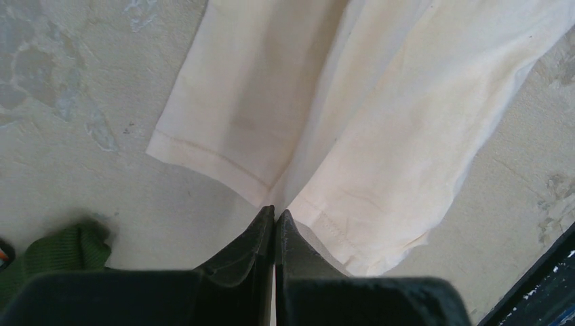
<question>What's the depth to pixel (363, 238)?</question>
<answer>Somewhere near 21 centimetres.</answer>
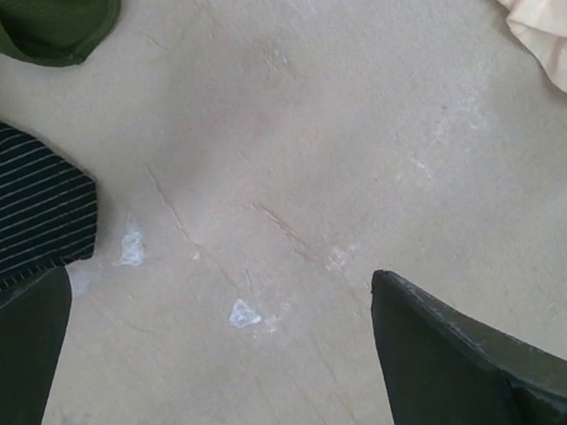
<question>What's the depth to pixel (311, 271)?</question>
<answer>Somewhere near 29 centimetres.</answer>
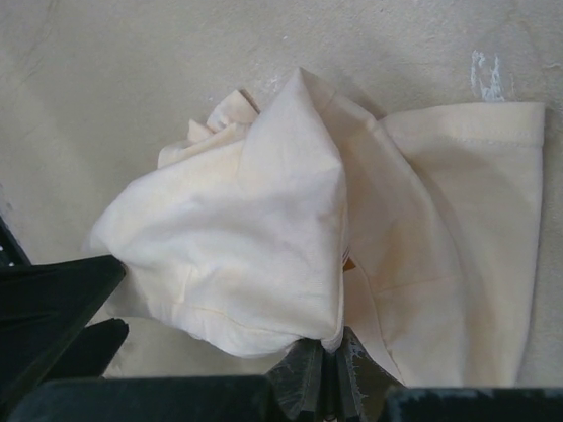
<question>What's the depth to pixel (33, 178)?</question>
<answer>Somewhere near 37 centimetres.</answer>
